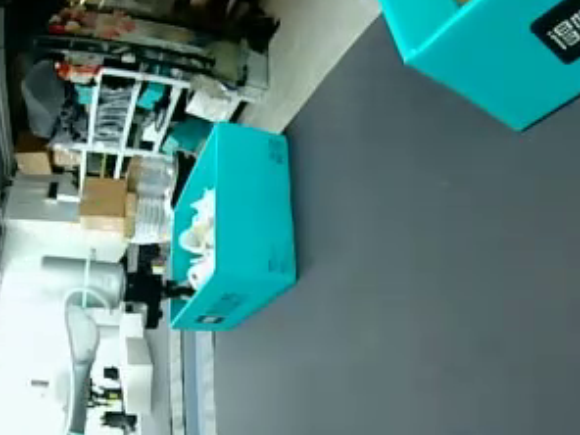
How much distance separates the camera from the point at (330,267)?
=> 0.58 meters
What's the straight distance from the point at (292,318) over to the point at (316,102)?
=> 0.37 meters
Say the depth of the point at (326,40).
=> 2.66 meters
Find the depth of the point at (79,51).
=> 2.85 meters
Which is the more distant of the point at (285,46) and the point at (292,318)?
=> the point at (285,46)
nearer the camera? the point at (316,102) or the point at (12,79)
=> the point at (316,102)
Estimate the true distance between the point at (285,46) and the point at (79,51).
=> 1.68 meters
